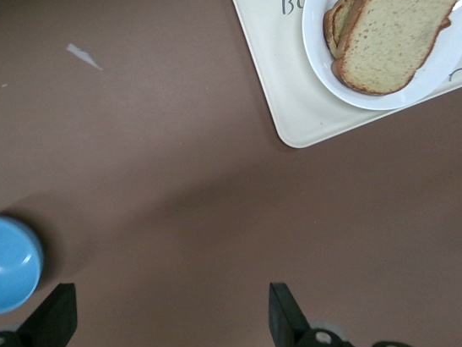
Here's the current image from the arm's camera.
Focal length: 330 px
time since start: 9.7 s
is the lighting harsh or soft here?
fairly soft, with blurry shadows

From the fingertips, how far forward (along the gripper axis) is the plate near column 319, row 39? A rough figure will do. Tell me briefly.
12 inches forward.

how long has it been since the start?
9.7 s

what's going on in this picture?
a brown surface seen from above, with slices of bread on a white plate on a pale tray, a blue rounded object at the left edge and black gripper fingers at the bottom.

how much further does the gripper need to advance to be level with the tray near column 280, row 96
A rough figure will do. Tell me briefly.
Looks like 12 inches.

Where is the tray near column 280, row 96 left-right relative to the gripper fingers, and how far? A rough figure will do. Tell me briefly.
Roughly 5 inches to the right for the tray near column 280, row 96.

